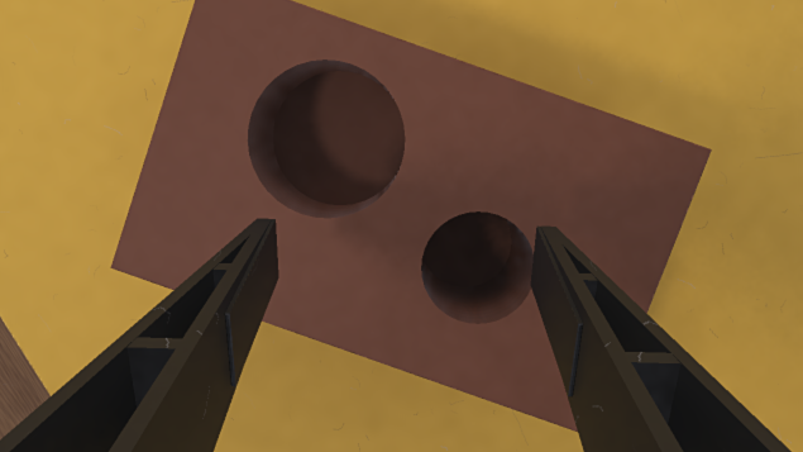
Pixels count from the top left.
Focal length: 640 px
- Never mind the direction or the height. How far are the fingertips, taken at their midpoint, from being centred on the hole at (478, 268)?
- 2.3 centimeters
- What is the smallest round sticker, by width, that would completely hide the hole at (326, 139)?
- 4.4 centimeters
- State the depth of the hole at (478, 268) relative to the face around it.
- 4.4 centimeters
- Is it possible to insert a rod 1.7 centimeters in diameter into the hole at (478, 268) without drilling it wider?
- yes
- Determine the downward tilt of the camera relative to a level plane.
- 82 degrees
